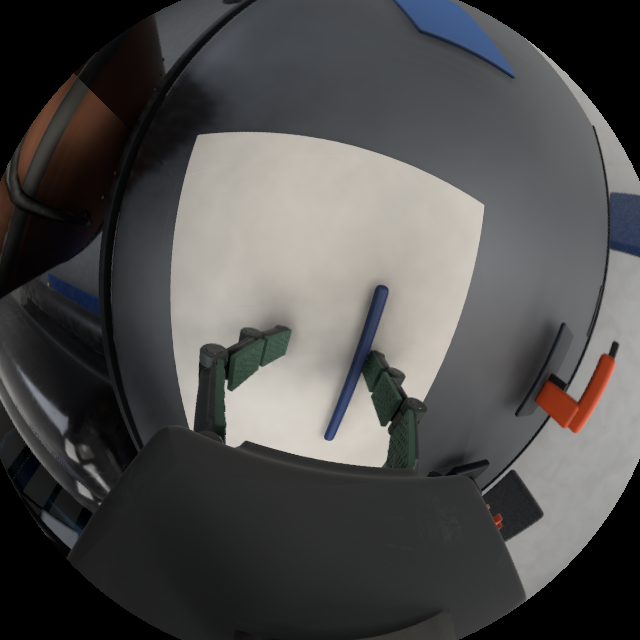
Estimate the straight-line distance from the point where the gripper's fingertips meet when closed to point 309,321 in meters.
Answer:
0.030

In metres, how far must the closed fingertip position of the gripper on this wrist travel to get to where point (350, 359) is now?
0.034

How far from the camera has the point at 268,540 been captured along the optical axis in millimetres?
20

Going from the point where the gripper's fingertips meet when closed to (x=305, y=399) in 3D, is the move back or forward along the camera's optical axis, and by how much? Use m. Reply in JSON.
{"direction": "forward", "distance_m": 0.032}

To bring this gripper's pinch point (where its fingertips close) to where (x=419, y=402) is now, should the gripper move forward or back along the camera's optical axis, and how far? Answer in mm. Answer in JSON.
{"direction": "back", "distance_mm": 56}

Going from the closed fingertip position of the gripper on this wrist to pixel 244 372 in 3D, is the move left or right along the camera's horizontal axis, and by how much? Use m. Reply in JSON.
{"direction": "left", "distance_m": 0.046}

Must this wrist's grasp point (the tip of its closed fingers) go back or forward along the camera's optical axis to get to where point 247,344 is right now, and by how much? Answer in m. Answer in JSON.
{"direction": "back", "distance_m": 0.047}

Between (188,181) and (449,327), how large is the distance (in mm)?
277

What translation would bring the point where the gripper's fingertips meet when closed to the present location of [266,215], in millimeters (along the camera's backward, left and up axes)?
(25, 41, 109)

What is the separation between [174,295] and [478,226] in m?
0.295

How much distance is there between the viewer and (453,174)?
13.6 cm

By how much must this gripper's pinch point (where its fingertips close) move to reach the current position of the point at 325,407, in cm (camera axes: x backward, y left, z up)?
(-3.7, -0.5, -6.2)

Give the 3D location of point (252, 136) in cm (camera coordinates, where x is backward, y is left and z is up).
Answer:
(-11.8, 5.5, 14.8)

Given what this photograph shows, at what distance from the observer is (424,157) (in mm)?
132

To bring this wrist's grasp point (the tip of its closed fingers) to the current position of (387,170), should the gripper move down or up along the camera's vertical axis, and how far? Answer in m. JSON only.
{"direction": "up", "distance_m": 0.150}

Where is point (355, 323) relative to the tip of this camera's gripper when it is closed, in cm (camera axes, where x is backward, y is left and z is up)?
(-0.8, -3.0, 2.6)

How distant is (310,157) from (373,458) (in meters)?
0.353

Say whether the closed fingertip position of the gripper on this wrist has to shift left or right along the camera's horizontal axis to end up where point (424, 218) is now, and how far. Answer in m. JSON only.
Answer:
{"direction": "right", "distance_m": 0.088}

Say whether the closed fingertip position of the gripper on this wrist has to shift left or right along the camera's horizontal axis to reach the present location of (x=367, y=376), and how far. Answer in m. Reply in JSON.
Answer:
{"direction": "right", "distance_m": 0.040}

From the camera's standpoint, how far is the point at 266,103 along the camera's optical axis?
108mm
